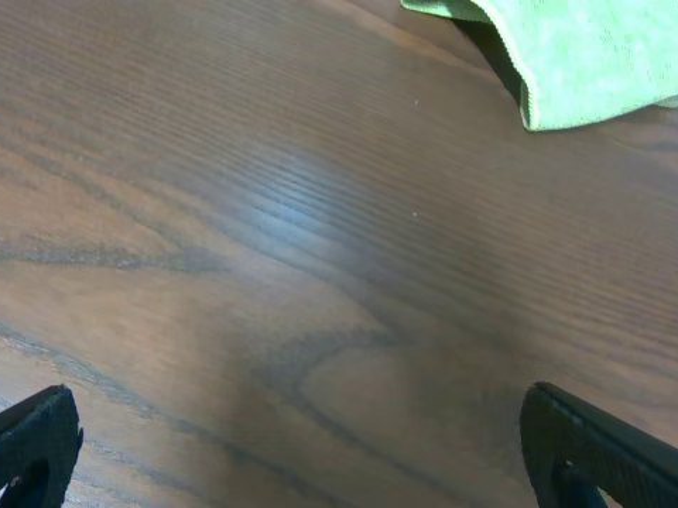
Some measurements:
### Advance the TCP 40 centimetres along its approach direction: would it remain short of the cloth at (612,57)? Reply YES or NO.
NO

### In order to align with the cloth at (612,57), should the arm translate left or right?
Right

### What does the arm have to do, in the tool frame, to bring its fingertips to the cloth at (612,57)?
18.9 centimetres to the right, 6.5 centimetres up and 22.4 centimetres forward

